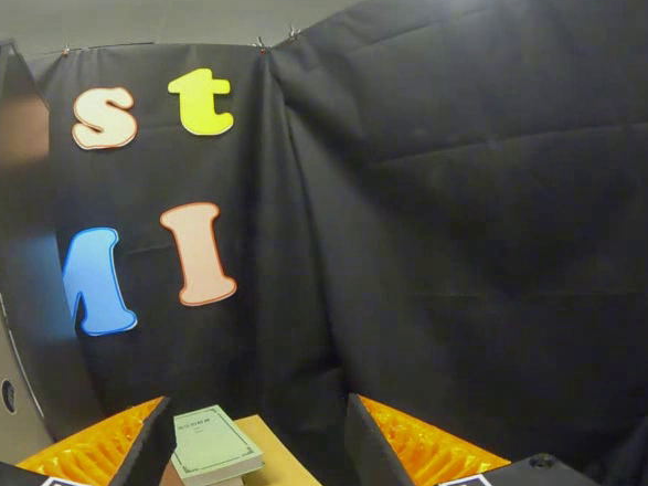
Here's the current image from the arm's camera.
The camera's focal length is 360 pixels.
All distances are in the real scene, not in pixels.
**Question:** How far is the spot at pixel (392, 251) from the spot at pixel (161, 263)?
**Answer:** 599 millimeters

**Question:** Work out how far the spot at pixel (529, 171) is from the camera's viewpoint.
**Answer:** 612 millimeters

**Question:** Which is the more faraway one, the spot at pixel (17, 340) or the spot at pixel (392, 251)?
**Answer:** the spot at pixel (392, 251)

**Question:** Estimate depth: the spot at pixel (161, 263).
**Answer:** 865 millimeters

**Question:** Which is farther out, the spot at pixel (268, 145) or the spot at pixel (452, 173)?
**Answer:** the spot at pixel (268, 145)

**Question:** what is distance of the spot at pixel (21, 273) to the camera
**Answer:** 342 millimeters

**Question:** How far would I have to move to get from the spot at pixel (452, 173) to the spot at pixel (529, 171) in a straight line?
**Answer:** 176 millimeters

